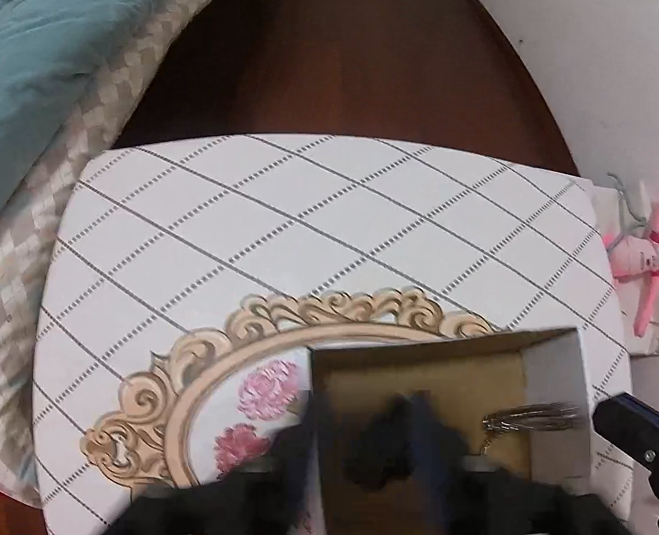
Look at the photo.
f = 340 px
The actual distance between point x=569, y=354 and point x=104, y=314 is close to 0.337 meters.
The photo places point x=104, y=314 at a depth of 0.222 meters.
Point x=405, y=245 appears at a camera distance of 0.262 meters.
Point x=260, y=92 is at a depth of 0.937 meters.
